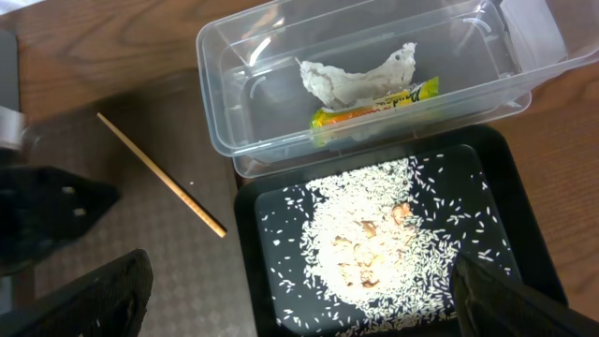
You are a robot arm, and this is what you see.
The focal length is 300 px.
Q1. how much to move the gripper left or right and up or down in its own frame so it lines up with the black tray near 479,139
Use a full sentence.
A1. To line the gripper up with the black tray near 479,139 in its own frame, it should move 18.5 centimeters to the right and 3.1 centimeters down.

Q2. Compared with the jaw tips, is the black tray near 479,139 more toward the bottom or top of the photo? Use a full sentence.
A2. The black tray near 479,139 is nearer the top of the photo than the jaw tips.

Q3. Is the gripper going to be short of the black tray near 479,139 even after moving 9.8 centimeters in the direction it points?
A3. yes

